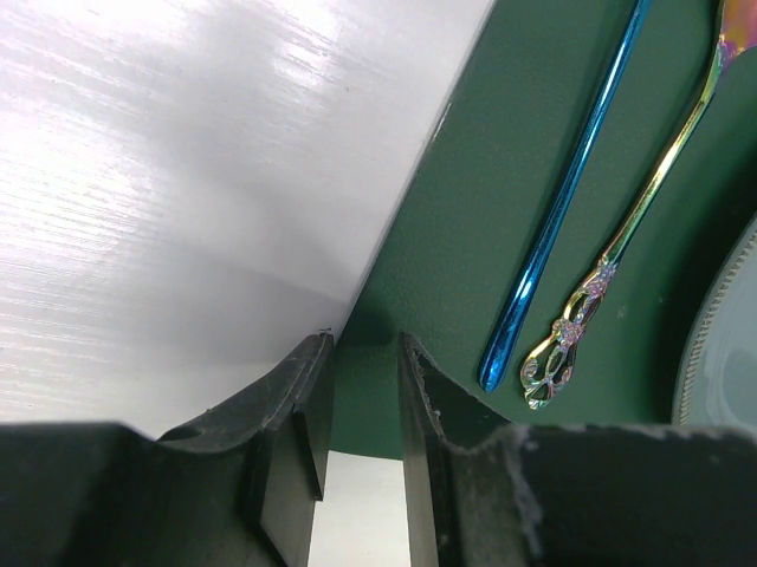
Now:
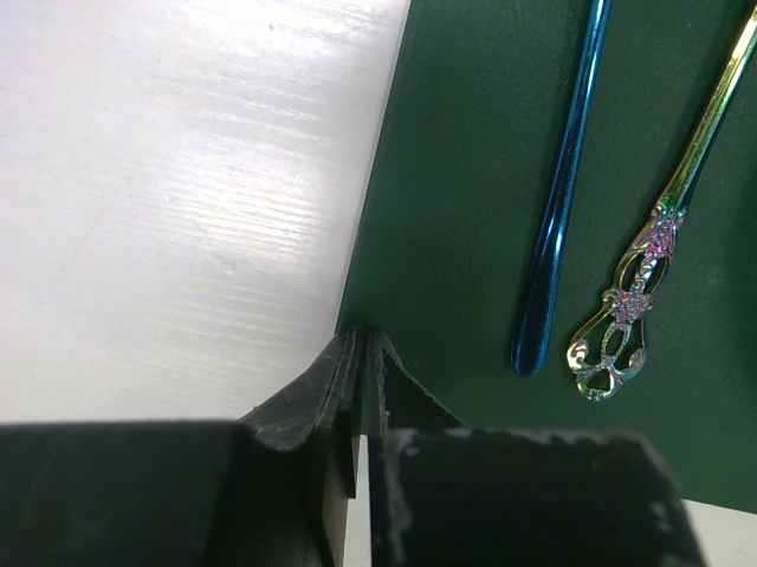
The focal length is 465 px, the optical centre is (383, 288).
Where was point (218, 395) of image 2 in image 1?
hidden
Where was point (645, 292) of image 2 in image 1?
[581, 323]
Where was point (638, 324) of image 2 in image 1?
[572, 348]
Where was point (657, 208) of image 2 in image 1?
[602, 260]
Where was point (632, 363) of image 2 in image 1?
[563, 378]
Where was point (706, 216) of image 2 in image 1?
[627, 268]
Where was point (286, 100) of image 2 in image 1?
[334, 136]
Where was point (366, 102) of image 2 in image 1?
[406, 148]
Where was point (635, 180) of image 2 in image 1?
[589, 237]
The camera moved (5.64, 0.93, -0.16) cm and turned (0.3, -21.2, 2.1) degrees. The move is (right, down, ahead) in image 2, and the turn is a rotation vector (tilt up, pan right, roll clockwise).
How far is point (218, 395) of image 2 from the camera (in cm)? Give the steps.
In image 1: hidden, so can't triangulate
Depth by eye ≈ 16.2 cm
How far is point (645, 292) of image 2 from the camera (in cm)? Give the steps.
In image 1: (581, 323)
Lens distortion: small
Corrected for the turn = (581, 323) rotated by (-0.3, 21.2, -2.1) degrees = (838, 323)
Shift in x = 838 - 645 = 193 px
Pixels from centre = 838 - 383 = 455 px
Depth = (focal length * move right - pixels from centre * move ahead) / shift = (465 * 5.64 - 455 * (-0.16)) / 193 = (2622.6 - (-72.8)) / 193 = 2695.4 / 193 = 14.0 cm
